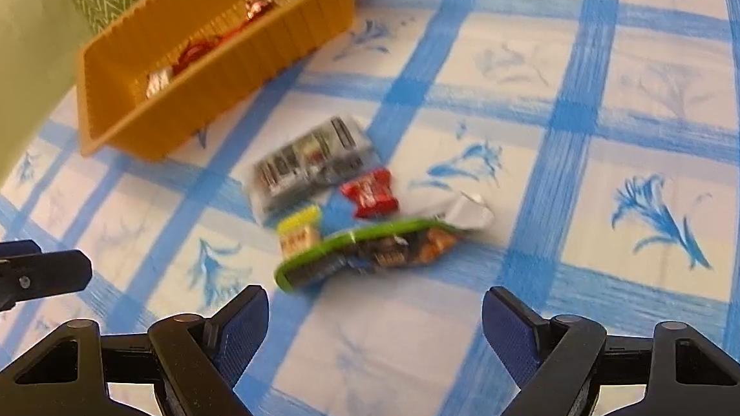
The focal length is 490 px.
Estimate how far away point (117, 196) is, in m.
0.373
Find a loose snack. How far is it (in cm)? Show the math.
Location: (371, 190)
Edges: (352, 207), (392, 188)
Apparent span = √((392 - 352)² + (207 - 188)²) = 44 px
Actual span ≈ 2.4 cm
Distance = focal length × actual span / apparent span = 490 × 2.4 / 44 = 26.7 cm
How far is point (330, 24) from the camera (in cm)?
38.7
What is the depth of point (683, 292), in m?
0.196
